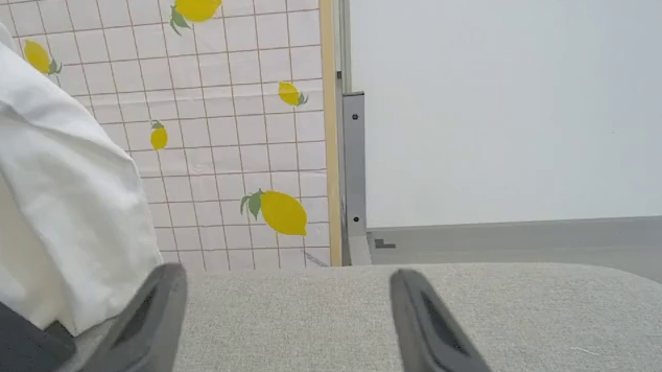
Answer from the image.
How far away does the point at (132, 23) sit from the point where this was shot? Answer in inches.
approximately 30.1in
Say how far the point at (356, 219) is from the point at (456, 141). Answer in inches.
approximately 9.3in
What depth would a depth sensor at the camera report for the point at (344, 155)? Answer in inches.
approximately 38.5in
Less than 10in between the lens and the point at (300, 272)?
nope
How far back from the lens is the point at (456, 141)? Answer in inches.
approximately 39.2in
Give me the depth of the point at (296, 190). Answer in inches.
approximately 33.7in
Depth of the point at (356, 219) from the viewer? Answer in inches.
approximately 40.6in
